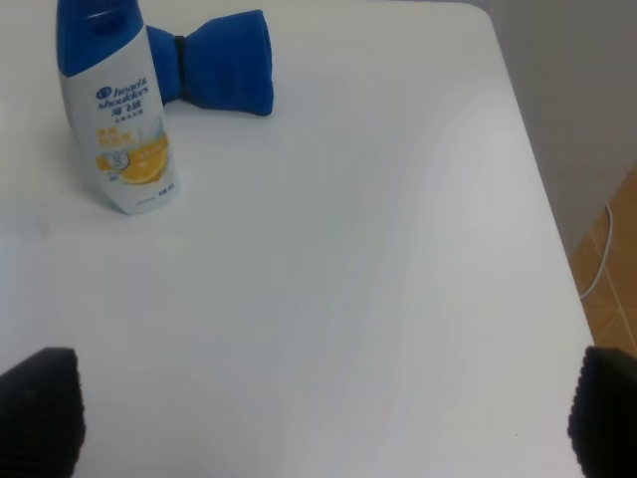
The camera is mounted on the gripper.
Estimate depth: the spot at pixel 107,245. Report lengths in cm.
43.4 centimeters
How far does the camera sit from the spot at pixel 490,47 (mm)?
595 millimeters
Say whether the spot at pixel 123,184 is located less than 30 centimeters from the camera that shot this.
nope
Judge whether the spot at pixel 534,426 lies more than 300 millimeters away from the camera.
yep
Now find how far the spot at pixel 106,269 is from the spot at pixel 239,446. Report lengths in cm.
15.9 centimeters
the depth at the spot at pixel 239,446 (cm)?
35.4 centimeters
